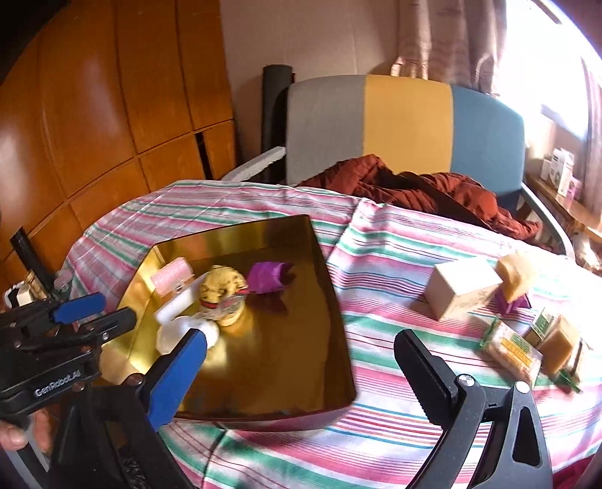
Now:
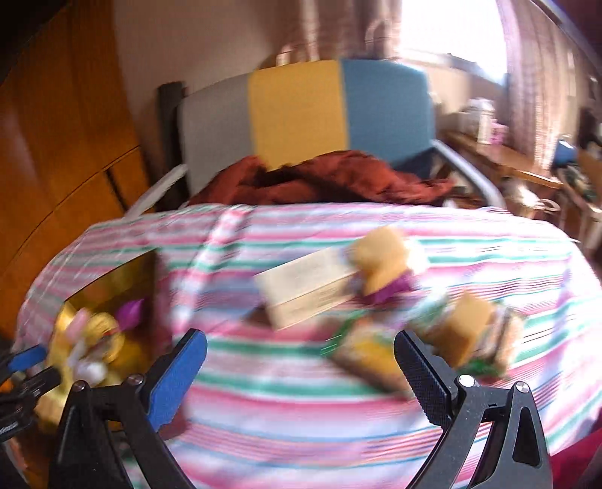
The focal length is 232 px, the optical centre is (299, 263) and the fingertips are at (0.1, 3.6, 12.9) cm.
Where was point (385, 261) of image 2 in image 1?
[522, 278]
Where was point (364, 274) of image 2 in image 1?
[504, 285]
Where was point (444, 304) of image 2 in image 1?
[550, 323]
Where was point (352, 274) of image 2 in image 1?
[500, 283]
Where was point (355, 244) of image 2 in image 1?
[499, 260]
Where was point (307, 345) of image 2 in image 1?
[463, 337]
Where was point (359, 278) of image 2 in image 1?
[500, 289]
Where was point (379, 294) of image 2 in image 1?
[510, 305]
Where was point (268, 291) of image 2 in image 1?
[440, 283]
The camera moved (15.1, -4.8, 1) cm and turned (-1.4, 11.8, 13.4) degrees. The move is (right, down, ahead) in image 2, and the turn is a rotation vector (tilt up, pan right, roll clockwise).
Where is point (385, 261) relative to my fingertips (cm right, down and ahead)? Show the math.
Same point in image 1: (522, 278)
Lens distortion: too large to triangulate
Depth: about 24.1 cm
Right of the camera: about 9.3 cm
Down from the camera: about -0.2 cm
Offset = (right, down, depth) - fingertips = (9.3, -0.2, 24.1) - (0.1, 3.6, 12.9) = (9.2, -3.8, 11.2) cm
Between the fingers? no
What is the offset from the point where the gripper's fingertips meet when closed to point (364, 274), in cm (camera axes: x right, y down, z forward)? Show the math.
Same point in image 1: (504, 285)
Lens distortion: too large to triangulate
Depth: about 24.7 cm
Right of the camera = (x - centre x) * depth / focal length = (364 - 299) * 24.7 / 232 = 6.9 cm
Down from the camera = (y - centre y) * depth / focal length = (274 - 263) * 24.7 / 232 = 1.2 cm
Offset = (right, down, depth) - fingertips = (6.9, 1.2, 24.7) - (0.1, 3.6, 12.9) = (6.8, -2.4, 11.8) cm
Between the fingers? no
